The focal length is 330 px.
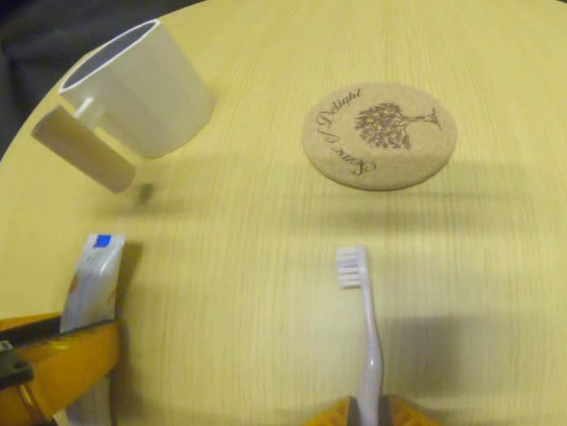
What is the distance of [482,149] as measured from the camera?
156mm

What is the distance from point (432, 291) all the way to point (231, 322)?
9.8cm

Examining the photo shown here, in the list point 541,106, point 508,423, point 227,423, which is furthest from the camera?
point 541,106

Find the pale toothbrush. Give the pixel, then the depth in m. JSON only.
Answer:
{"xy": [374, 371], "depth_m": 0.117}

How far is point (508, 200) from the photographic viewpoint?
0.137 meters

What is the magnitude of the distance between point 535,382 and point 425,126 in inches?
6.60

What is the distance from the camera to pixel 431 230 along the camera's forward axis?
142mm

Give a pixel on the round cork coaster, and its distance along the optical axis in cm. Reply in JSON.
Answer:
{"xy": [378, 135], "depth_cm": 17.3}

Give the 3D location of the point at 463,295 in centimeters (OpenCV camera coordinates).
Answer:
(8.0, 4.0, 12.3)

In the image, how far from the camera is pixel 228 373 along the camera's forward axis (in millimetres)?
137

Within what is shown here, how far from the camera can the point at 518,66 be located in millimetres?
186

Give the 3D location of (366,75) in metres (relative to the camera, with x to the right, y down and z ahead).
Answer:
(0.050, -0.115, 0.207)

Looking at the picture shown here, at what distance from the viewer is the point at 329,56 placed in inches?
9.05

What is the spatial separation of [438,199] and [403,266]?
4.5 centimetres

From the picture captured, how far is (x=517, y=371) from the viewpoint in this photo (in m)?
0.097

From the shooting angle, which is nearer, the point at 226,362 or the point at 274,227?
the point at 226,362

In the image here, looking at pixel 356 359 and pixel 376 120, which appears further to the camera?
pixel 376 120

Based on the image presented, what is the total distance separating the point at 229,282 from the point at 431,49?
0.246 meters

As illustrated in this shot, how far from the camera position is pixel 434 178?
0.155 metres
